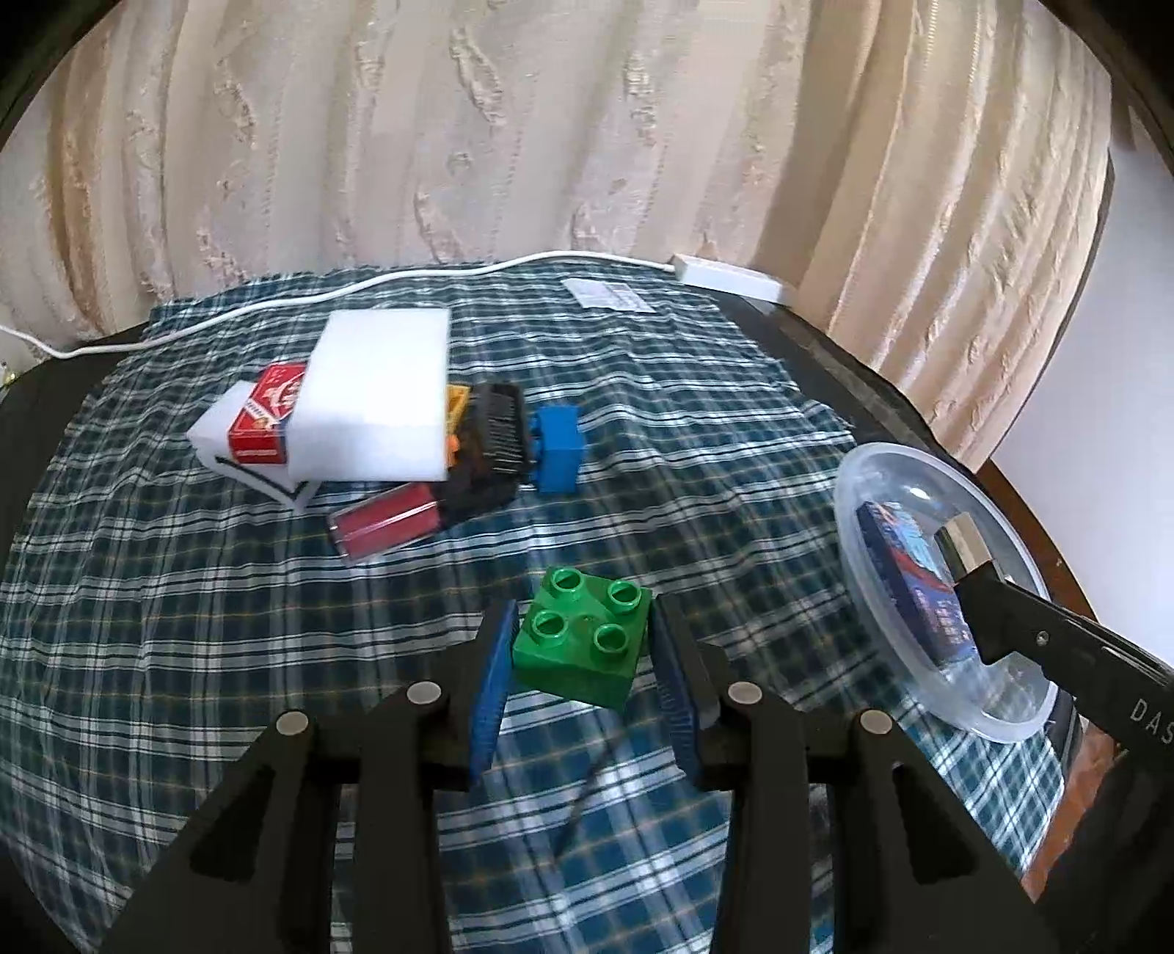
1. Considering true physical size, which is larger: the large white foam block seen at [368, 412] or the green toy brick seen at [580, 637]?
the large white foam block
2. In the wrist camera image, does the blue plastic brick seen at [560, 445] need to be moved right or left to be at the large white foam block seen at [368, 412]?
left
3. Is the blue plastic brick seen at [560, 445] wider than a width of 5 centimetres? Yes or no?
no
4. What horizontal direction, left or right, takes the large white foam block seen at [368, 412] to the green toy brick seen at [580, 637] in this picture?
right
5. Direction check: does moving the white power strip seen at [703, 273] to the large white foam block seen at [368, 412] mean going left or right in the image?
left
